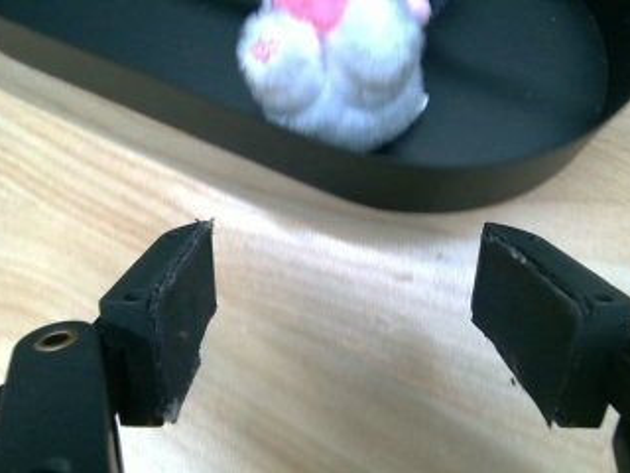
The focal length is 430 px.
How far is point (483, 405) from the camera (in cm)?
12.0
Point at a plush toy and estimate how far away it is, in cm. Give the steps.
Pixel: (329, 52)
Opposite edges: (245, 75), (420, 75)
Apparent size = 420 − 245 = 175 px
True size ≈ 4.9 cm
Distance = focal length × true size ÷ apparent size = 430 × 4.9 ÷ 175 = 12.0 cm
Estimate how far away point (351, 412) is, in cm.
12.0
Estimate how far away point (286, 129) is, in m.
0.12
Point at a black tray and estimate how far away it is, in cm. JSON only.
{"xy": [538, 64], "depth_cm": 16.5}
